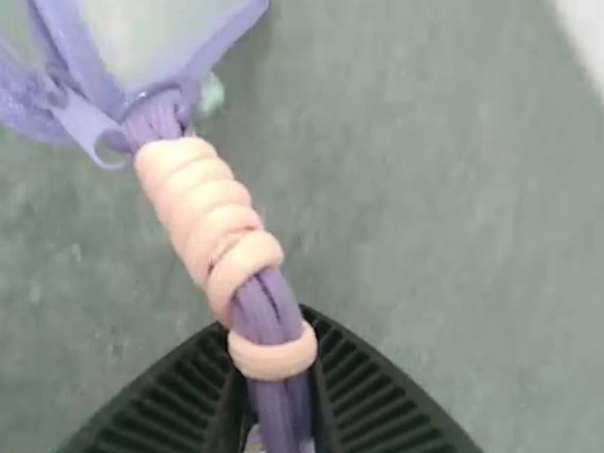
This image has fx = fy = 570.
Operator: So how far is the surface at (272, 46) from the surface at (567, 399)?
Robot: around 0.393 metres
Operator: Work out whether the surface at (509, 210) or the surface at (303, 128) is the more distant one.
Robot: the surface at (509, 210)
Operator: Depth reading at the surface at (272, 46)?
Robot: around 0.337 metres
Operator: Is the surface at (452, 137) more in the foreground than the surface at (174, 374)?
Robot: no
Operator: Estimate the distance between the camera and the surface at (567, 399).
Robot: around 0.497 metres
